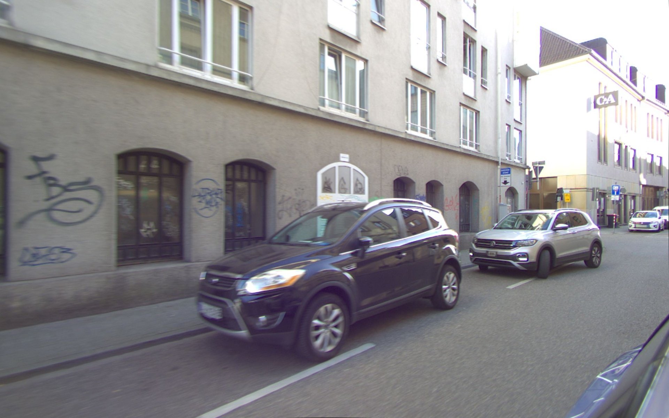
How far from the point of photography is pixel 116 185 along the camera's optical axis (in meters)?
5.45

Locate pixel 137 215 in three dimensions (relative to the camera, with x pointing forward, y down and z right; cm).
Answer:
(598, 17, -334)

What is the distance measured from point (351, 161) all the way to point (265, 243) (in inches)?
172

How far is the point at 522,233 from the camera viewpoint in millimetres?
7972

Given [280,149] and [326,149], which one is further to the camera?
[326,149]

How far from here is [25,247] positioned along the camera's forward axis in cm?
439

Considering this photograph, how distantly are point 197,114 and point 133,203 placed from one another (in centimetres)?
175

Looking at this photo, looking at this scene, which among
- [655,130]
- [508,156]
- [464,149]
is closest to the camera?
[464,149]

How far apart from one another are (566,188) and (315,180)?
2459 centimetres

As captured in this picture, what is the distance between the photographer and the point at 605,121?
27.0 metres

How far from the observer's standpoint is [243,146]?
256 inches

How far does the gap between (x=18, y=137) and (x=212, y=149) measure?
2545mm

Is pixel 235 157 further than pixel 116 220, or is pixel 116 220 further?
pixel 235 157

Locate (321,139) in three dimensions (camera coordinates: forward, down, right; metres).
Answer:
(7.83, -1.43, -0.20)

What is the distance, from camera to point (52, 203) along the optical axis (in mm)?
4558

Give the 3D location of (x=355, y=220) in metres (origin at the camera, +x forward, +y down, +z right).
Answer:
(4.30, 0.18, 0.32)

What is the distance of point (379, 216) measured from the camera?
4.98m

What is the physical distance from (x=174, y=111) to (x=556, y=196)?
2919cm

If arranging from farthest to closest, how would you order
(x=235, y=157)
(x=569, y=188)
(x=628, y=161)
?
(x=628, y=161) → (x=569, y=188) → (x=235, y=157)

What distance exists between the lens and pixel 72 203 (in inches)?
186

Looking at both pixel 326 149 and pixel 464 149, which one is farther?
pixel 464 149

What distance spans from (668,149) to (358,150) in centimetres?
4718

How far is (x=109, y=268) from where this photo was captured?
5.02 meters
